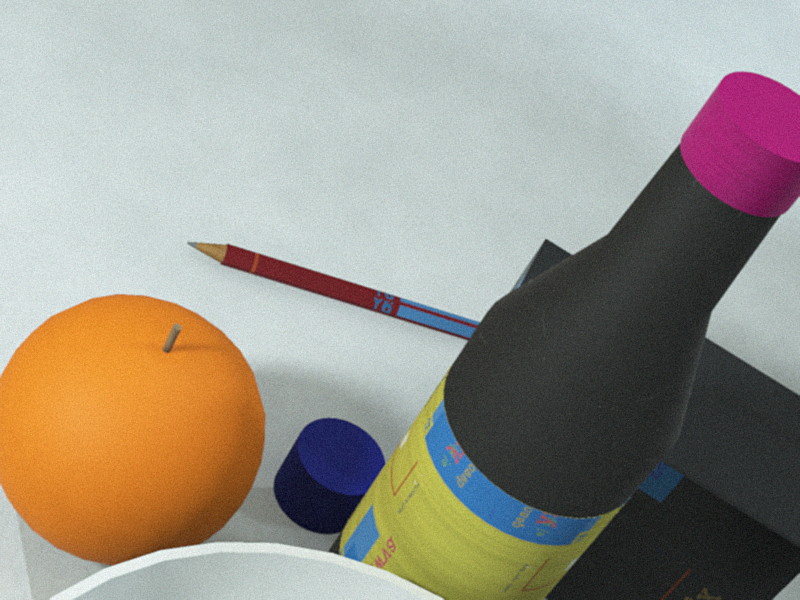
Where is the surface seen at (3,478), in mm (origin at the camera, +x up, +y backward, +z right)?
(-51, -454, -114)

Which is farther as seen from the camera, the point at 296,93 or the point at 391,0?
the point at 391,0

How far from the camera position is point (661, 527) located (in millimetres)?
508

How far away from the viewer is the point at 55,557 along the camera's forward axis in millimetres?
478

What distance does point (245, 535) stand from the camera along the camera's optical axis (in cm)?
51.3

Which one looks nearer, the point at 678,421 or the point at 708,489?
the point at 678,421

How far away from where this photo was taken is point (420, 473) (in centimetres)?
42.9

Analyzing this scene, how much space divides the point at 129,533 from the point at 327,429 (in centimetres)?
10.0

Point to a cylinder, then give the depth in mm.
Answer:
(327, 474), 513 mm

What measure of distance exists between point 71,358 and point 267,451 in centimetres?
11.4

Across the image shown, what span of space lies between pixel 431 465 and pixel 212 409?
6.7cm

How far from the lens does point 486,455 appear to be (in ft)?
1.33

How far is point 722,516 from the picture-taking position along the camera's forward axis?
497 mm

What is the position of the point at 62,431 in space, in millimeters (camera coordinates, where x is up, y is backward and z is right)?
(-36, -435, -93)

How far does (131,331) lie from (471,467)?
4.26 inches

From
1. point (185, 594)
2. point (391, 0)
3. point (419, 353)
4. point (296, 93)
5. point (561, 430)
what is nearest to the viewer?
point (561, 430)

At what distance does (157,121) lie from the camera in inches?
24.90

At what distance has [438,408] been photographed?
1.392ft
